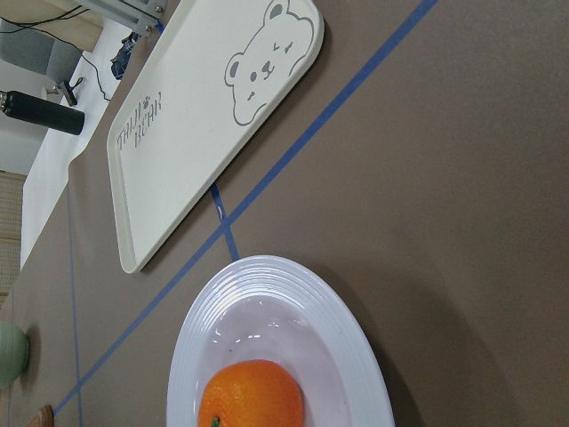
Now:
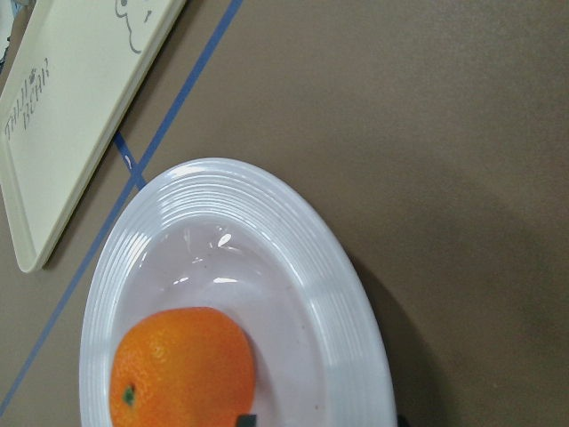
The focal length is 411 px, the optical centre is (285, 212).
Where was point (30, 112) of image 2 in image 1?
[141, 134]
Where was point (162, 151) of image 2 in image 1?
[248, 215]
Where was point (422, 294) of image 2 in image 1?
[426, 404]
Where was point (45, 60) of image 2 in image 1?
[159, 93]
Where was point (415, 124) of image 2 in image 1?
[444, 276]
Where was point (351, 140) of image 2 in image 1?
[395, 267]
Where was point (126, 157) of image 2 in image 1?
[219, 207]
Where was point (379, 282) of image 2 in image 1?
[397, 383]
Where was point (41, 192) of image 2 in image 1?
[144, 207]
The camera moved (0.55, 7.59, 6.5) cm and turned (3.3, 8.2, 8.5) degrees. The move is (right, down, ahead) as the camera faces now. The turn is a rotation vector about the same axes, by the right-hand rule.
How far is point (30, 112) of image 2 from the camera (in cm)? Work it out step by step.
Match in image 1: (141, 134)
Lens distortion: small
Corrected for the turn = (141, 134) rotated by (-3.3, -8.2, -8.5) degrees = (64, 182)
Disparity in y = 182 - 112 = 70 px
Pixels from centre = 182 - 212 = -30 px
Depth = (focal length * move down - pixels from centre * move ahead) / disparity = (411 * 7.59 - (-30) * 6.5) / 70 = (3119.49 - (-195)) / 70 = 3314.49 / 70 = 47.3 cm
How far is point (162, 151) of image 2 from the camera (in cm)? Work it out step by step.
Match in image 1: (248, 215)
Lens distortion: small
Corrected for the turn = (248, 215) rotated by (-3.3, -8.2, -8.5) degrees = (190, 249)
Disparity in y = 249 - 151 = 98 px
Pixels from centre = 249 - 212 = 37 px
Depth = (focal length * move down - pixels from centre * move ahead) / disparity = (411 * 7.59 - 37 * 6.5) / 98 = (3119.49 - 240.5) / 98 = 2878.99 / 98 = 29.4 cm
